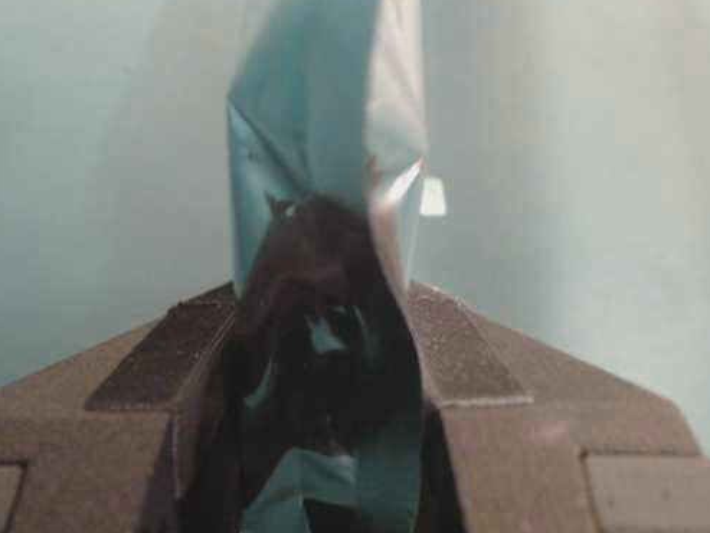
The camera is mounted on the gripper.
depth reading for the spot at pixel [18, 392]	102 mm.
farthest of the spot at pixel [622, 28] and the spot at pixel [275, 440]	The spot at pixel [622, 28].
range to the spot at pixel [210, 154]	198 mm.
